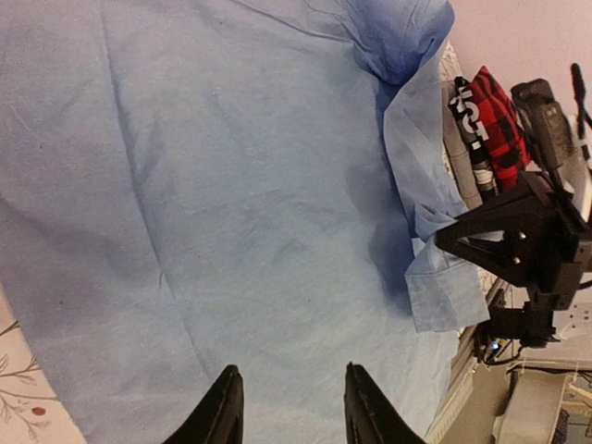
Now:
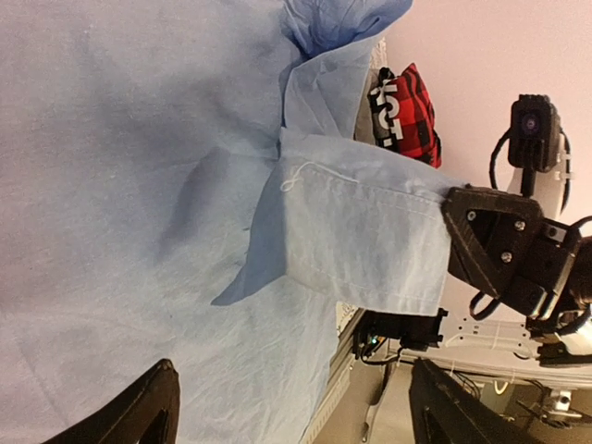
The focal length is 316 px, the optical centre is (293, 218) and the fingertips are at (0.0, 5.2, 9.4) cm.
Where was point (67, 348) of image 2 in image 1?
[222, 325]
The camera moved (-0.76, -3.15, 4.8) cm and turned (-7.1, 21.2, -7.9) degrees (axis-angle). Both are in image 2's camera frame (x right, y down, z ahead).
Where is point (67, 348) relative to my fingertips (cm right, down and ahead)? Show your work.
In image 1: (222, 325)
Lens distortion: too large to triangulate
Depth by eye ≈ 11.9 cm
Right of the camera ≈ -11.1 cm
Down from the camera ≈ 6.4 cm
Offset = (right, down, depth) - fingertips = (-11.1, 6.4, 11.9) - (0.0, 5.2, 9.4) = (-11.1, 1.2, 2.5) cm
Between the fingers? no
